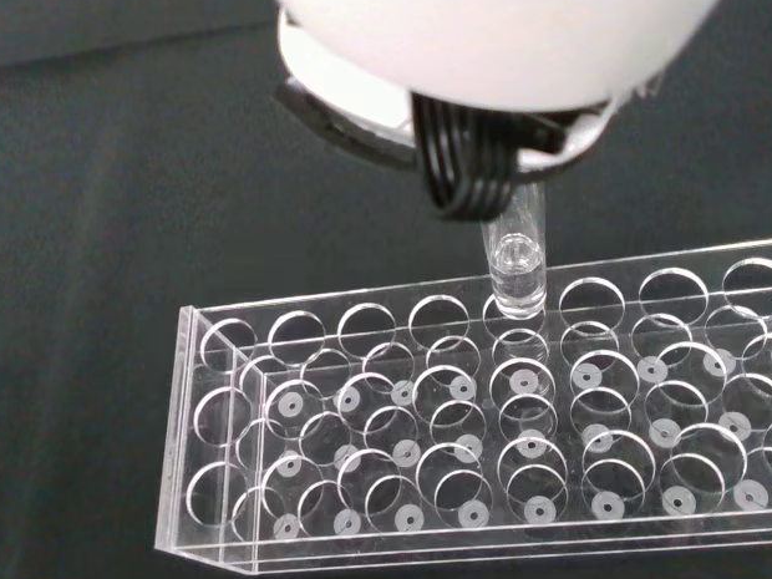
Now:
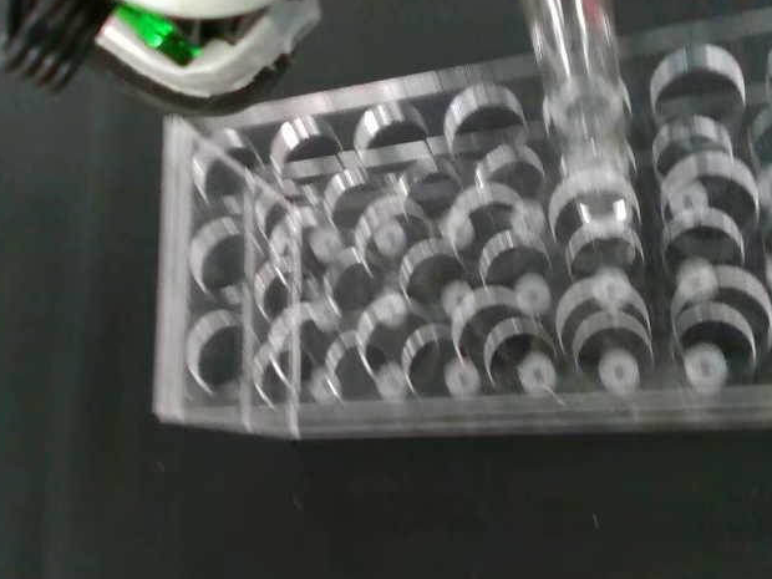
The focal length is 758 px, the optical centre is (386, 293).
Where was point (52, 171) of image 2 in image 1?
[23, 336]
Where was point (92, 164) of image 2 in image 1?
[62, 333]
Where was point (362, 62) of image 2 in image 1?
[314, 263]
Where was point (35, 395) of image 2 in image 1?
out of view
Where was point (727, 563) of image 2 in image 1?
out of view
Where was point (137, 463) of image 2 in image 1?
out of view
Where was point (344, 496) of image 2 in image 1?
out of view
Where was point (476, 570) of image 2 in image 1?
out of view
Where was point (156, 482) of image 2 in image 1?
out of view
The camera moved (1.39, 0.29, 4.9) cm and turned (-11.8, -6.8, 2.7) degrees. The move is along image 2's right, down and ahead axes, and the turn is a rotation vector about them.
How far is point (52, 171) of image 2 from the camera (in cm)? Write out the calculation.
Same point in image 1: (23, 336)
Lens distortion: small
Corrected for the turn = (23, 336) rotated by (11.8, 6.8, -2.7) degrees = (125, 195)
Disparity in x = 125 - 52 = 73 px
Pixels from centre = 125 - 386 = -261 px
Depth = (focal length * move right - pixels from centre * move ahead) / disparity = (758 * 1.39 - (-261) * 4.9) / 73 = (1053.62 - (-1278.9)) / 73 = 2332.52 / 73 = 32.0 cm
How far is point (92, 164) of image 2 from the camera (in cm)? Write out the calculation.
Same point in image 1: (62, 333)
Lens distortion: small
Corrected for the turn = (62, 333) rotated by (11.8, 6.8, -2.7) degrees = (160, 190)
Disparity in x = 160 - 92 = 68 px
Pixels from centre = 160 - 386 = -226 px
Depth = (focal length * move right - pixels from centre * move ahead) / disparity = (758 * 1.39 - (-226) * 4.9) / 68 = (1053.62 - (-1107.4)) / 68 = 2161.02 / 68 = 31.8 cm
